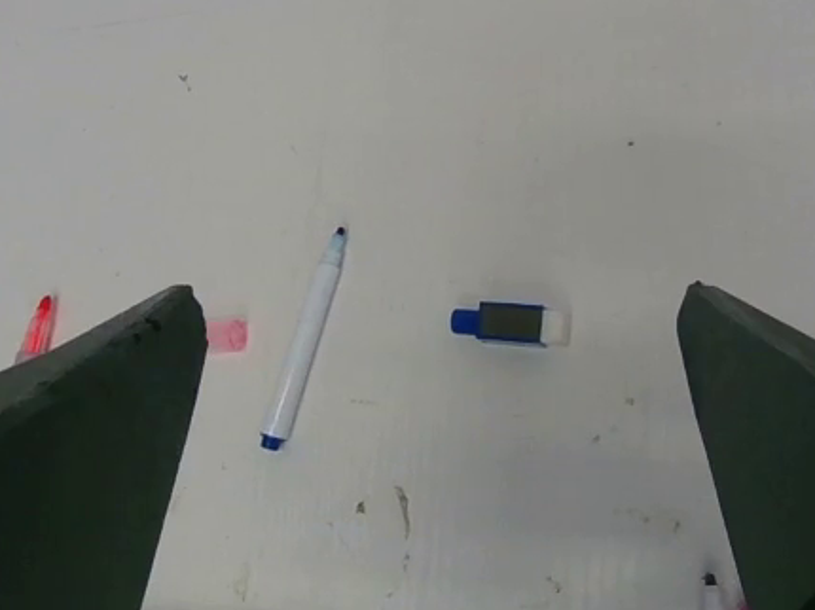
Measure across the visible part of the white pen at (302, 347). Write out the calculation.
Physical size ~ 8.6 cm
Opposite edges: (271, 449), (340, 228)
Size in the image = sqrt((340 - 271)**2 + (449 - 228)**2) = 232 px
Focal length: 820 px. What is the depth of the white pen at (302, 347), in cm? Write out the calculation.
Distance from the camera = focal length * physical size / size in the image = 820 * 8.6 / 232 = 30.4 cm
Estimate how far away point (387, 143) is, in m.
0.329
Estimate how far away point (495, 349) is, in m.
0.288
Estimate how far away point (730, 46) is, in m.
0.294
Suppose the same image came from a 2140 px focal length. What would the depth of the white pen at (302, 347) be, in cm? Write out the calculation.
Distance from the camera = focal length * physical size / size in the image = 2140 * 8.6 / 232 = 79.3 cm
